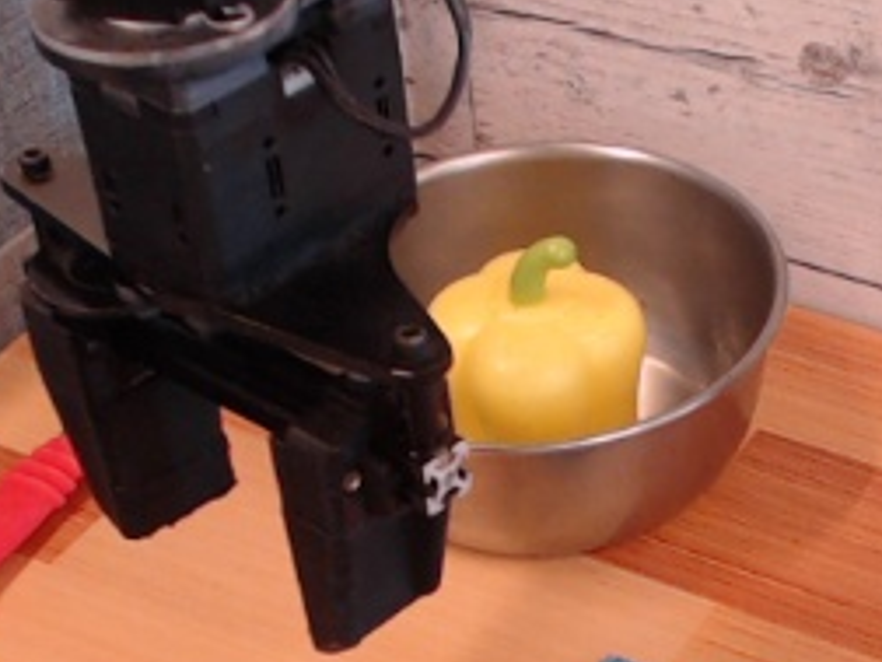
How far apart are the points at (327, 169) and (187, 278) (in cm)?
2.9
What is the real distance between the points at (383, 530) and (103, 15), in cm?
9.6
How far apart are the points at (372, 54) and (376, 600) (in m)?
0.093
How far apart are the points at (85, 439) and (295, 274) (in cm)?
6.4
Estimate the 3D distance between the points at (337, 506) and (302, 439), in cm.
1.2
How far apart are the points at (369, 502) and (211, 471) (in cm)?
7.7
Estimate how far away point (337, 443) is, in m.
0.339
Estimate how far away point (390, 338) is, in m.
0.335
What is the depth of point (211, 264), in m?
0.336
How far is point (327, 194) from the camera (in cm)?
34.9
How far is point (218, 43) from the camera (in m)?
0.312
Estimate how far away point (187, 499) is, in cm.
41.0
